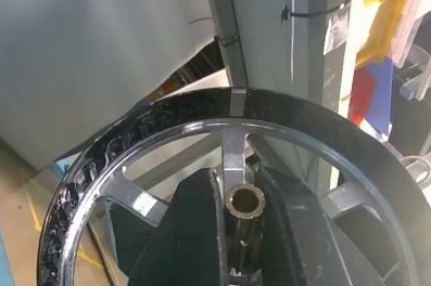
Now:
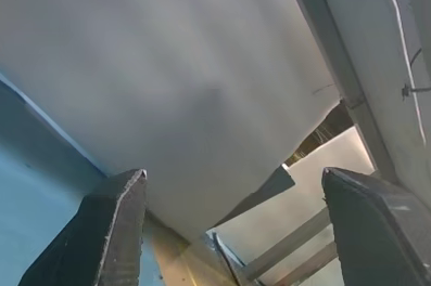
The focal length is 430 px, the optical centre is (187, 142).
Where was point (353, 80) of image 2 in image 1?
[230, 16]
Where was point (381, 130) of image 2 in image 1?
[249, 74]
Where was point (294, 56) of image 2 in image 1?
out of view
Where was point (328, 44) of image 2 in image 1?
out of view
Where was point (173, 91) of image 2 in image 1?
out of view
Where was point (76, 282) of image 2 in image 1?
on the gripper
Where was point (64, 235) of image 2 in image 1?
on the gripper
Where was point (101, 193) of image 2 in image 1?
on the gripper
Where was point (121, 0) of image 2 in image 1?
out of view
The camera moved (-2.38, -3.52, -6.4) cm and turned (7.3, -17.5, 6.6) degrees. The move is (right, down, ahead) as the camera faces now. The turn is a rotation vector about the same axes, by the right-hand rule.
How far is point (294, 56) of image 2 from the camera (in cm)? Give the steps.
Same point in image 1: out of view, so can't triangulate
Estimated depth ~ 76.4 cm
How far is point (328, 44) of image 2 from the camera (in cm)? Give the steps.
Same point in image 1: out of view, so can't triangulate
Estimated depth ~ 70.9 cm
